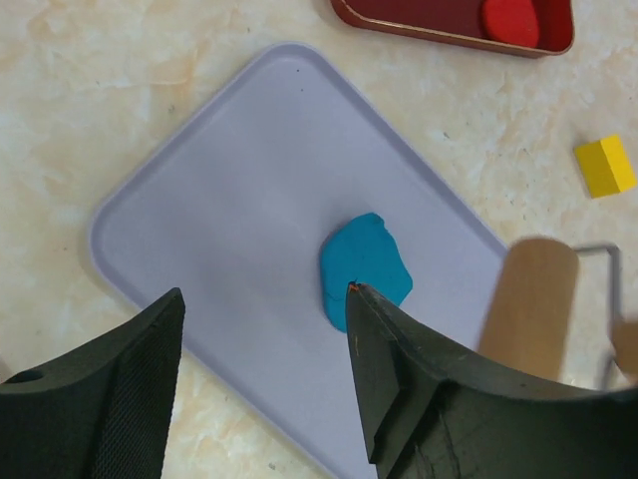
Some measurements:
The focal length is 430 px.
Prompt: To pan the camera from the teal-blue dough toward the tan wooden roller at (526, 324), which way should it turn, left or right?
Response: right

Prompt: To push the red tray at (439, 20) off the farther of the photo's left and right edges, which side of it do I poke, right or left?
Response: right

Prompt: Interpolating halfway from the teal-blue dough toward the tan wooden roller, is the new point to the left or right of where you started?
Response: right

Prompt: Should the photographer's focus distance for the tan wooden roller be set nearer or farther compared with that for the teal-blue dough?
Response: nearer

